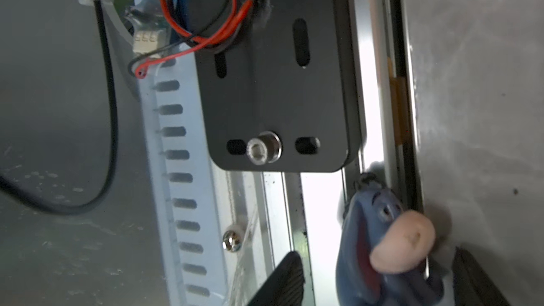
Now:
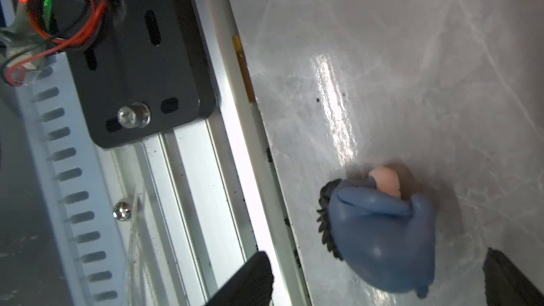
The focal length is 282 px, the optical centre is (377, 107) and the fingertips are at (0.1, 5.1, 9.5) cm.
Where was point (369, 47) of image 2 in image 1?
out of view
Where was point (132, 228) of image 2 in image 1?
[239, 261]
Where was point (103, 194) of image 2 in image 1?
[212, 210]
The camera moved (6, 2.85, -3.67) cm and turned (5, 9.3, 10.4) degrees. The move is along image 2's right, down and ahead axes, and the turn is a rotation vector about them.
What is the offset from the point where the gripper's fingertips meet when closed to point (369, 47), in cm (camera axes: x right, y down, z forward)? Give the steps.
Match in image 1: out of view, so can't triangulate
Depth ~ 12.3 cm
Right of the camera ~ -0.4 cm
Down from the camera ~ -2.4 cm
Offset = (right, down, depth) - fingertips = (-0.4, -2.4, 12.3) - (0.1, 5.1, 9.5) = (-0.5, -7.5, 2.8) cm
If I closed now, would that point be between the fingertips? no
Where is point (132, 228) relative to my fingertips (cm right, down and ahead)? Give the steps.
Match in image 1: (239, 261)
Lens distortion: small
Corrected for the turn = (239, 261) rotated by (-5, -9.3, -10.4) degrees = (205, 343)
Parallax in y = 343 - 228 = 115 px
Pixels from centre = 343 - 107 = 236 px
Depth = (focal length * move down - pixels from centre * move ahead) / parallax = (282 * 2.85 - 236 * (-3.67)) / 115 = (803.7 - (-866.12)) / 115 = 1669.82 / 115 = 14.5 cm
Right of the camera ~ -12.7 cm
Down from the camera ~ 5.8 cm
Offset = (right, down, depth) - fingertips = (-12.7, 5.8, 14.5) - (0.1, 5.1, 9.5) = (-12.8, 0.7, 5.0) cm
If I closed now, would that point be between the fingertips? no
